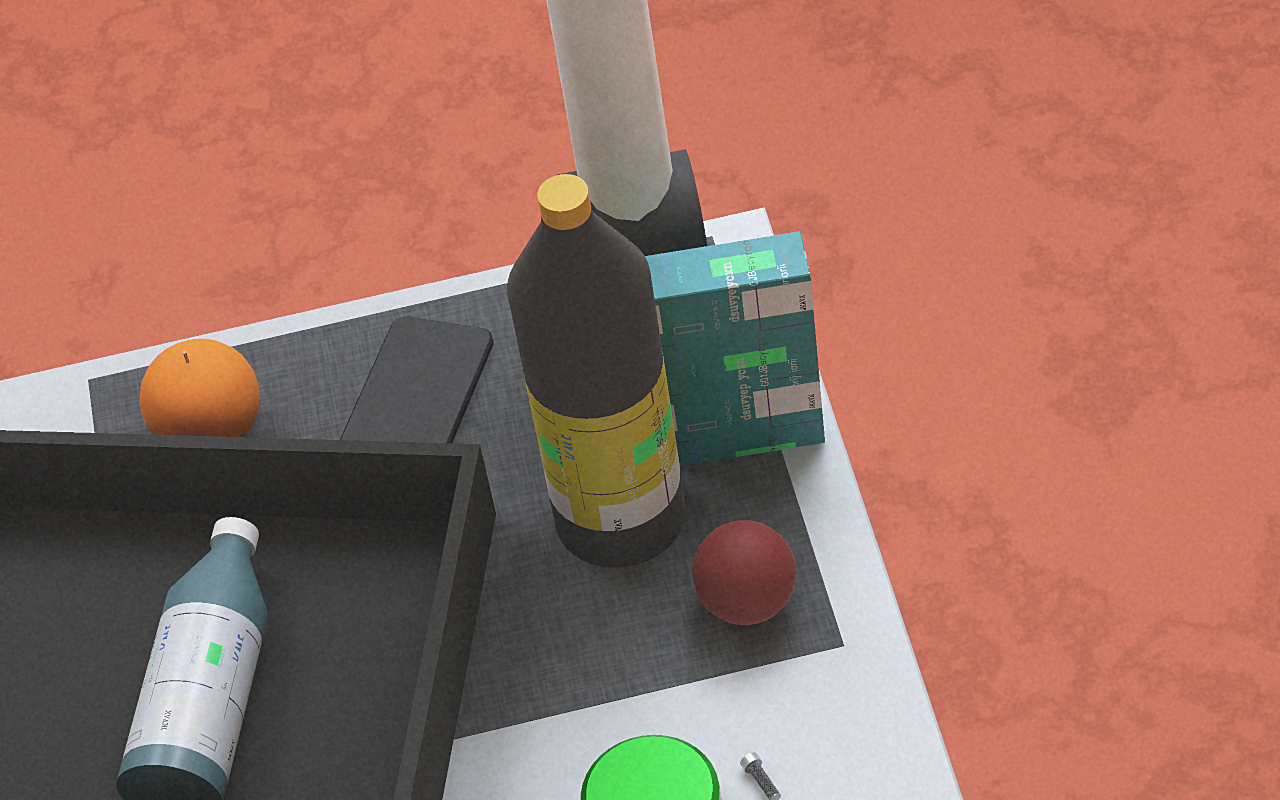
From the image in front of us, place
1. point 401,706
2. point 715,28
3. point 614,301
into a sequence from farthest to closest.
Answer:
point 715,28 → point 401,706 → point 614,301

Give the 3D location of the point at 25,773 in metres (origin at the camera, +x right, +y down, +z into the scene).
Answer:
(-0.392, 0.238, 1.877)

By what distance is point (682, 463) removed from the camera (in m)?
1.983

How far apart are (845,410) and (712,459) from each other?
0.945 metres

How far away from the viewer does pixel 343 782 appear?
1.848 metres

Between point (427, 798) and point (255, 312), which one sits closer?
point (427, 798)

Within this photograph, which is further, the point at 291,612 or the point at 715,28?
the point at 715,28

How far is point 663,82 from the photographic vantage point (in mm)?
3239

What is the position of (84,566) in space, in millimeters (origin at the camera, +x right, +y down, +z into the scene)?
(-373, 112, 1979)

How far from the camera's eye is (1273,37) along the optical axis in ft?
10.451

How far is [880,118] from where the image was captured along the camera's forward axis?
10.396ft

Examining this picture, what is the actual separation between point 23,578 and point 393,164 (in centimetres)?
128.7

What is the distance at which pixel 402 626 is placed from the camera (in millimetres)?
1920

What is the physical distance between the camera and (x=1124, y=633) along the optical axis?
8.898ft

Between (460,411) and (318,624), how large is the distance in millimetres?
191

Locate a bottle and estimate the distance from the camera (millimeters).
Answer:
[596,382], 1792 millimeters

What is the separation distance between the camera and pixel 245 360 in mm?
2016

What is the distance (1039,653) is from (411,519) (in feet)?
2.993
